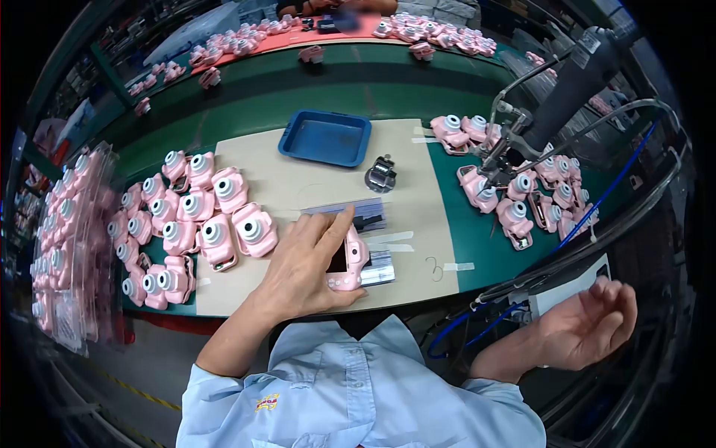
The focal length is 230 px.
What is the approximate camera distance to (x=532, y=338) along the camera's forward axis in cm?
16.8

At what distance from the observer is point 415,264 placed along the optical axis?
352 mm

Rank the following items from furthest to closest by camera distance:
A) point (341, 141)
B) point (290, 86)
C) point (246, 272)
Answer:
point (290, 86) → point (341, 141) → point (246, 272)

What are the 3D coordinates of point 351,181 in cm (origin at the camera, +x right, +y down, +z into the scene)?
(-0.2, -9.0, 39.5)

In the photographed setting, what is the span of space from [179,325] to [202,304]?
1.598 feet

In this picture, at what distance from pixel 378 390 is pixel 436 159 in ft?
1.326

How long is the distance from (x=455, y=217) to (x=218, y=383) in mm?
451

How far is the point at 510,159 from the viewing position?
0.207 meters

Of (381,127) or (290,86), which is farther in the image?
(290,86)

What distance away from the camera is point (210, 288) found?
0.327 meters

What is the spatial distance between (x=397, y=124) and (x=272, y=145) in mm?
258

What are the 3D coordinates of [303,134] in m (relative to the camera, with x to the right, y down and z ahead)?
(-0.097, -0.192, 0.410)

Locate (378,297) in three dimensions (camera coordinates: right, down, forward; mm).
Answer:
(39, 97, 337)

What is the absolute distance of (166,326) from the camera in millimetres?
572

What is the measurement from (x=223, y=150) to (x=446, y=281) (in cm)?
49.9

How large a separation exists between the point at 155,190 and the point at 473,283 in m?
0.645

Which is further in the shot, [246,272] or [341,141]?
[341,141]

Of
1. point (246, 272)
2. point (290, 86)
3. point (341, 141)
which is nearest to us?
point (246, 272)

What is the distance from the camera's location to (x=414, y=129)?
0.426 metres

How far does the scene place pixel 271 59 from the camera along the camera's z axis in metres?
0.511

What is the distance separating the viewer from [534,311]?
41.8cm

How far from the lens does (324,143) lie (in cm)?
40.3
